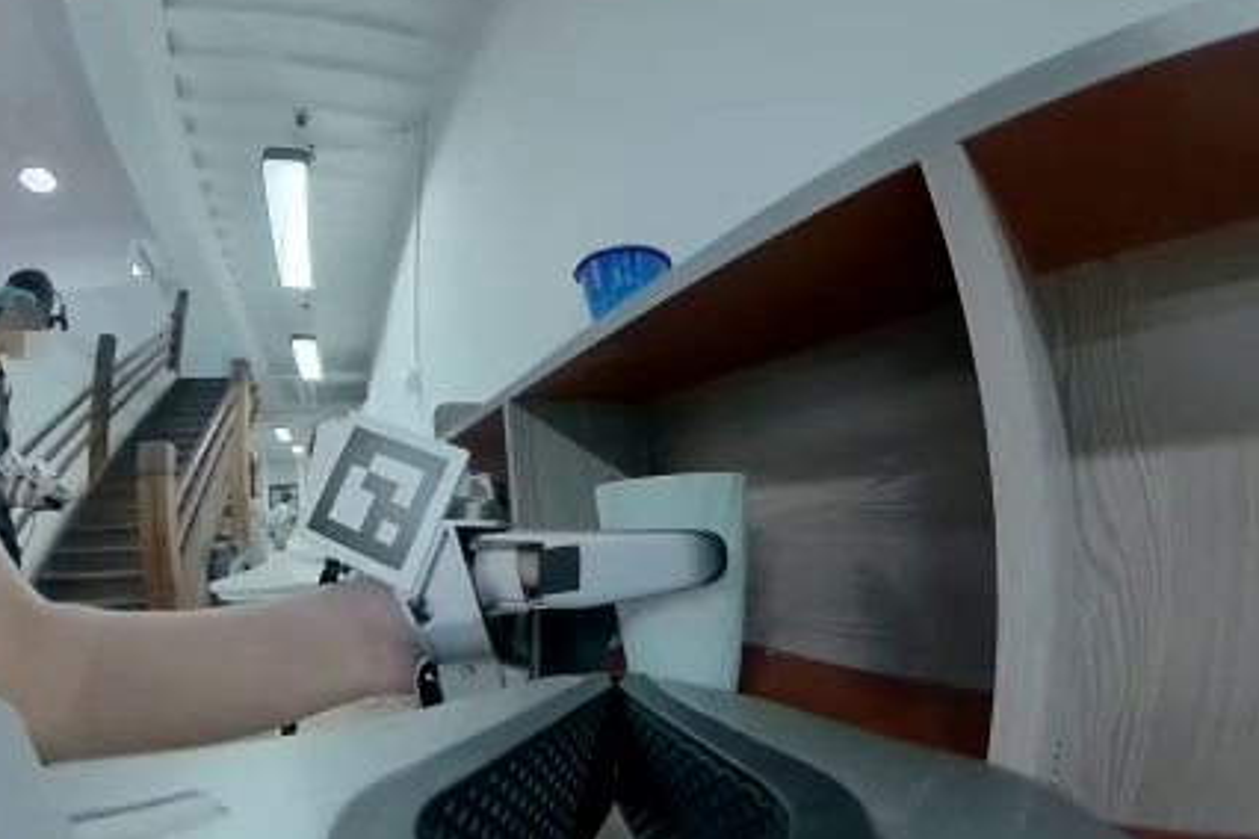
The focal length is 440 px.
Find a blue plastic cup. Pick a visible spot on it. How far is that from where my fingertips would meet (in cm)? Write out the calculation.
Where the fingertips would meet: pixel (598, 676), depth ≈ 10.7 cm
Blue plastic cup: pixel (619, 279), depth ≈ 28.7 cm
Ahead = object depth − fingertip depth = 28.7 − 10.7 = 18.0 cm
Right of the fingertips ≈ 0.3 cm
Down from the fingertips ≈ -18.0 cm
Straight-line distance = √(ahead² + right² + down²) = √(18.0² + 0.3² + (-18.0)²) = 25.5 cm
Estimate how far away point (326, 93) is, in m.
1.318
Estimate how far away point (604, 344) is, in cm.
23.6
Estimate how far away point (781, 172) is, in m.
0.279
